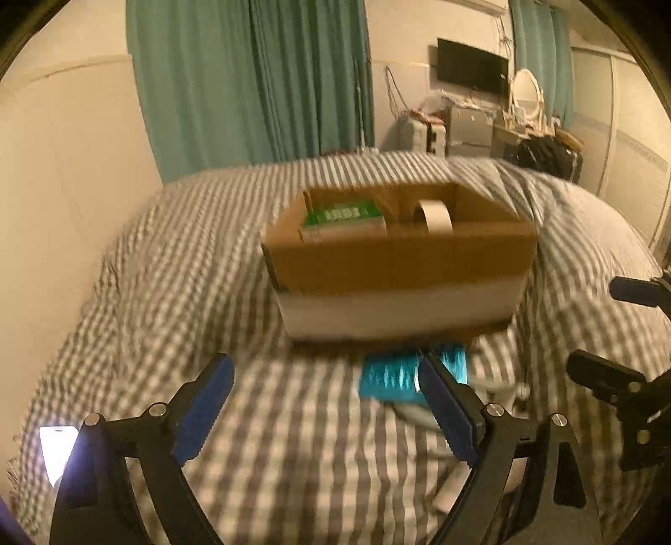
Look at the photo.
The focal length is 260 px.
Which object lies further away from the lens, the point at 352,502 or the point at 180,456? the point at 352,502
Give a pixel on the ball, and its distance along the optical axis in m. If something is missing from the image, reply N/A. N/A
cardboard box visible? yes
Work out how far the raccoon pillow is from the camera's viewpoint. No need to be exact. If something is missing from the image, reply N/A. N/A
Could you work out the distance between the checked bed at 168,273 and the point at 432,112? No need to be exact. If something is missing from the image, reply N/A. 2.17 m
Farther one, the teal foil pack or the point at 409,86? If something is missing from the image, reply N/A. the point at 409,86
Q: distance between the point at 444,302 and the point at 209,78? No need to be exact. 1.38 m
